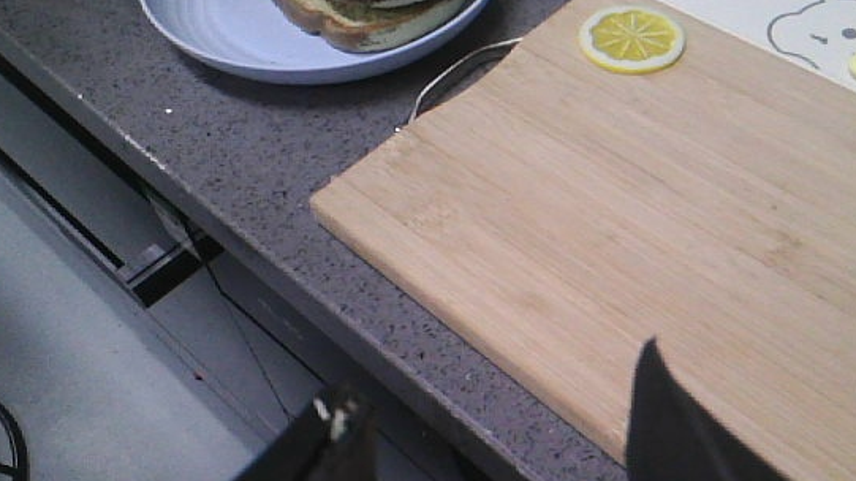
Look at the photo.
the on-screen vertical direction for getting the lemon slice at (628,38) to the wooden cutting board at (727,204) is down
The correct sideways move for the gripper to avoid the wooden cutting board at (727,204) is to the left.
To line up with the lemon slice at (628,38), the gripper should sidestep right.
